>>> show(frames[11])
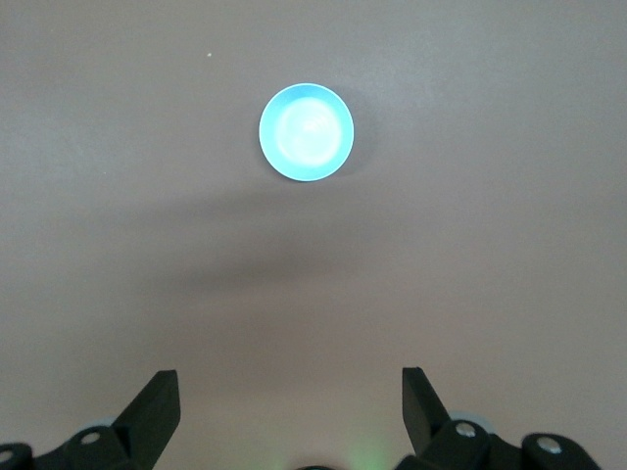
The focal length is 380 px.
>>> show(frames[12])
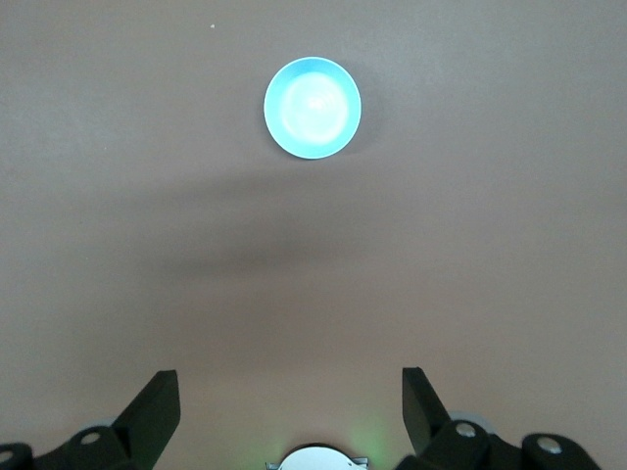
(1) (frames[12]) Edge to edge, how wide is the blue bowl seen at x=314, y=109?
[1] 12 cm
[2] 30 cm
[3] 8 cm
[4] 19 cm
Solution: 1
